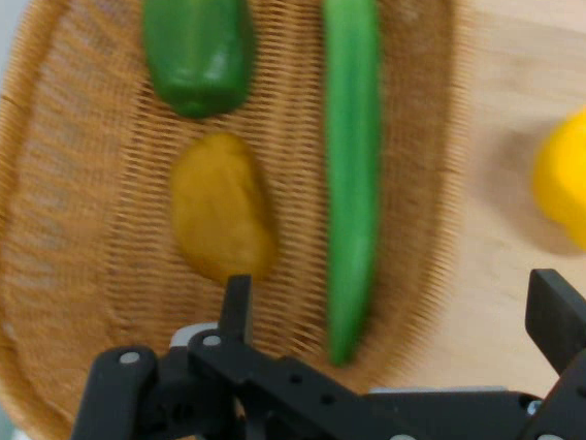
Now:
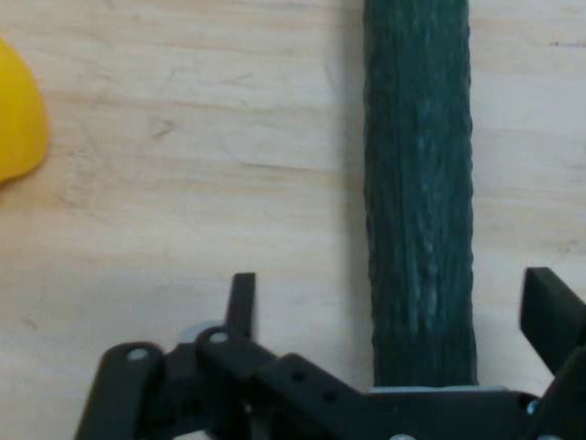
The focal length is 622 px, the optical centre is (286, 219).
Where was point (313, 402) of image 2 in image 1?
on the gripper
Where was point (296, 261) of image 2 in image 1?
out of view
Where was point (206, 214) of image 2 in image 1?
out of view
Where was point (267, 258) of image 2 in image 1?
out of view
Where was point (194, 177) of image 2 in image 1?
out of view
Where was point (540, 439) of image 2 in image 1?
on the gripper
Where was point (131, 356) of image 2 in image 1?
on the gripper
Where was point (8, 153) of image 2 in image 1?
out of view
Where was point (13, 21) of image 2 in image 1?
out of view
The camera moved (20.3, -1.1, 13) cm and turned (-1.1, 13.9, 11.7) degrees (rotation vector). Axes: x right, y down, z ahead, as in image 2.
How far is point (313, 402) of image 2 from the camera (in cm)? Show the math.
Match in image 1: it moves with the camera, so can't triangulate
Estimated depth: about 10.7 cm
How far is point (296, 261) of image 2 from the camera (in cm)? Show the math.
Match in image 1: out of view, so can't triangulate
Estimated depth: about 24.0 cm
